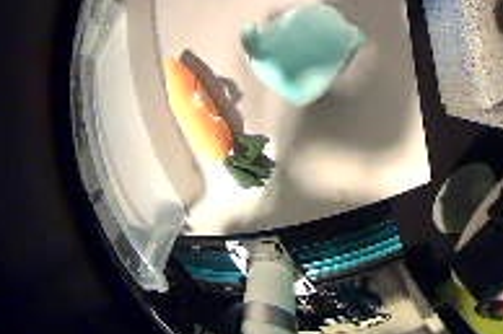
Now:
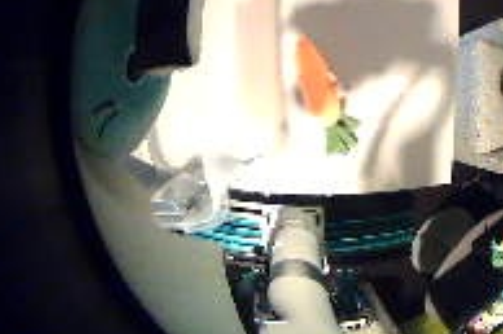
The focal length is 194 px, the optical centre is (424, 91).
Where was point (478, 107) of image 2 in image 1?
[473, 53]
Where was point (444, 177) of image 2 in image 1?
[419, 174]
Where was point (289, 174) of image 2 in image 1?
[223, 215]
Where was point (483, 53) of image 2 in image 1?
out of view
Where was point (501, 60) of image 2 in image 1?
out of view
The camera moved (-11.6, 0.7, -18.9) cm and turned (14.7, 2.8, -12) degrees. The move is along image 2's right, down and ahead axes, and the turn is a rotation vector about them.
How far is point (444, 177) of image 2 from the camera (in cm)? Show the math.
Same point in image 1: (419, 174)
Lens distortion: small
With the camera's turn undone = (419, 174) rotated by (-14.7, -2.8, 12) degrees = (382, 237)
Parallax in x = 382 − 444 = -62 px
Pixels from centre = 382 − 424 = -42 px
Depth = (focal length × move right − pixels from centre × move ahead) / parallax = (194 × (-11.6) − (-42) × (-18.9)) / (-62) = (-2250.4 − 793.8) / (-62) = -3044.2 / (-62) = 49.1 cm
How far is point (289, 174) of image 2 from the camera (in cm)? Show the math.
Same point in image 1: (223, 215)
Lens distortion: too large to triangulate
Estimated depth ≈ 29.9 cm
